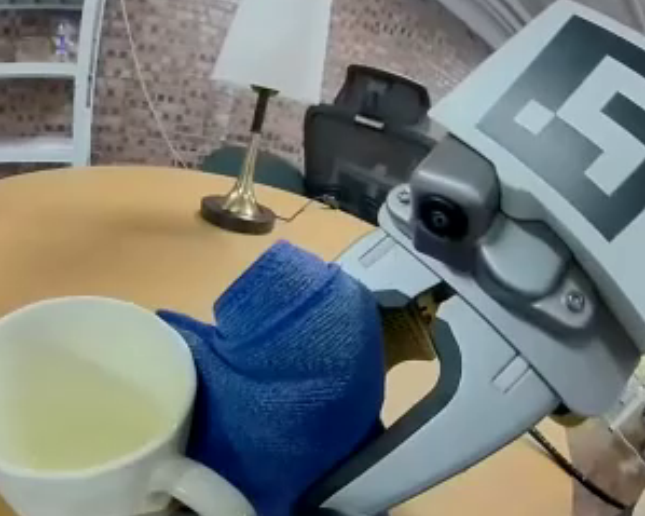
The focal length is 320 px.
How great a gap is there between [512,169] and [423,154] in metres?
1.06

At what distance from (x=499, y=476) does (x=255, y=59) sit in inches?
21.50

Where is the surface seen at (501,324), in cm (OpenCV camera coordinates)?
(5.6, 1.8, 9.8)

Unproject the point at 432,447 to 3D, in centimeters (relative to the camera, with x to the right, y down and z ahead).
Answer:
(3.8, 5.7, 9.2)

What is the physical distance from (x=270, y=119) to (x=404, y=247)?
2526mm

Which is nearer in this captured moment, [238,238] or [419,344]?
[419,344]

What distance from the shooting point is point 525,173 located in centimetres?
9.1

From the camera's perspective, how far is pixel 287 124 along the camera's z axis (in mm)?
2488

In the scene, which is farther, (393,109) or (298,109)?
(298,109)

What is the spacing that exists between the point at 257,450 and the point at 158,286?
258 mm

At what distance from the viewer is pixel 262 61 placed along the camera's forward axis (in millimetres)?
439

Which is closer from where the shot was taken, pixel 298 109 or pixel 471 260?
pixel 471 260

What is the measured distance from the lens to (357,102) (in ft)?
3.64

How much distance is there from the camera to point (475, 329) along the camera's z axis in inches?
4.07

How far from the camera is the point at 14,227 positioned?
1.016ft

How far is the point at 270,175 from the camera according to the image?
49.44 inches

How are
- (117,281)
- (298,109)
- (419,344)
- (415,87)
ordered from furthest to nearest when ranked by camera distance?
(298,109) > (415,87) > (117,281) > (419,344)

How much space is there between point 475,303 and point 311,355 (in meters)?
0.06

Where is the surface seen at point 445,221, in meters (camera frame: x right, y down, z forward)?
(0.036, -0.012, 0.101)

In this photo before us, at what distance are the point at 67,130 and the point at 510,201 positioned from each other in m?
2.41

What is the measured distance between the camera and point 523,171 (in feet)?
0.30

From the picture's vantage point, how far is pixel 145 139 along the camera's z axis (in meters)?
2.00

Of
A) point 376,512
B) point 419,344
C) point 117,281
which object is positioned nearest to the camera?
point 376,512
